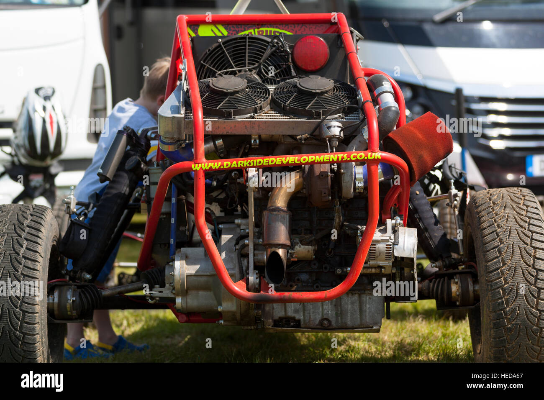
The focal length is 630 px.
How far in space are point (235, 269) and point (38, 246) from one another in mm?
1026

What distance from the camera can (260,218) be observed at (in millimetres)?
3348

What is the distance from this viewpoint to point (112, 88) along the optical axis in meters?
8.60

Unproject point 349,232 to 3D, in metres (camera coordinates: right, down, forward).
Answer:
(0.40, 0.17, 3.23)

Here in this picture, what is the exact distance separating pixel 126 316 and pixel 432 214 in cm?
291

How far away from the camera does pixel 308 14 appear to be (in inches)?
149

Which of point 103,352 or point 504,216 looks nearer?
point 504,216

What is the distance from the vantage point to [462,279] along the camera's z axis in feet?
10.9

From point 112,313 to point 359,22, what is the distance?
13.2 ft

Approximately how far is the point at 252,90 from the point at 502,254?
150 centimetres

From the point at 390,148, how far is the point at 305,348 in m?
1.84

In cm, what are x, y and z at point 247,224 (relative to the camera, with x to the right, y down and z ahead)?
(-13, 13, 331)

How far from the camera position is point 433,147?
3.21m

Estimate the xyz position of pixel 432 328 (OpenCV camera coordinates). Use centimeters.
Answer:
(120, 96, 475)

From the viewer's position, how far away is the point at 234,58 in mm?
3689

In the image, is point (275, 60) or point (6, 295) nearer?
point (6, 295)

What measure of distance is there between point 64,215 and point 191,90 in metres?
2.24

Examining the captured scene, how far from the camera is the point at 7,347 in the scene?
3.02m

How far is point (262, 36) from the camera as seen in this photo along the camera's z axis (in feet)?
12.2

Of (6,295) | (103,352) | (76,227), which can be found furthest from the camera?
(103,352)

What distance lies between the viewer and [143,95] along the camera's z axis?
4906 mm

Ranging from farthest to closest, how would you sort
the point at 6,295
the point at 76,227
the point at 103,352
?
the point at 103,352, the point at 76,227, the point at 6,295
